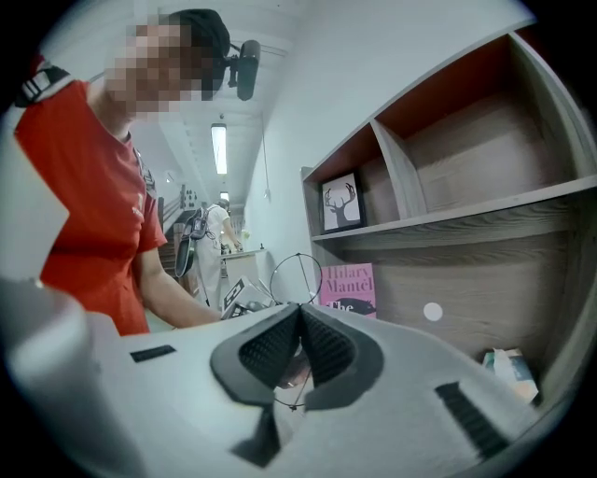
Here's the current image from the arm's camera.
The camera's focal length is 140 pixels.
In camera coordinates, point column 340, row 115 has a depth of 45.6 cm.
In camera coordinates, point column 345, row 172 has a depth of 43.9 cm.
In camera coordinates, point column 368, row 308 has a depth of 35.5 cm.
